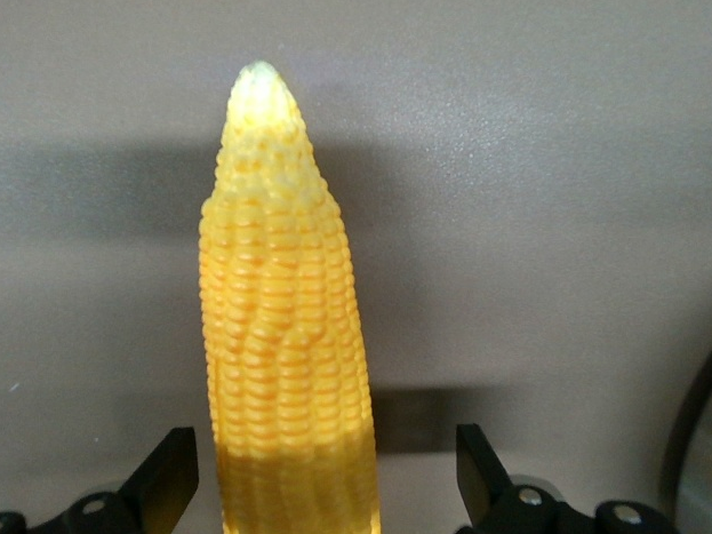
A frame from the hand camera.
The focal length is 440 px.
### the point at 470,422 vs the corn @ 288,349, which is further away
point at 470,422

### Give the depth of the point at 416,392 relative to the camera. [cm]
15.8

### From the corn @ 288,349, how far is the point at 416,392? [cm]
6.6

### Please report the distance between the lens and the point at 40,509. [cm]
16.7

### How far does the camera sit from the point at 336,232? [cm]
11.4

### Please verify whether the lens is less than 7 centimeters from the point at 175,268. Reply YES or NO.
NO.

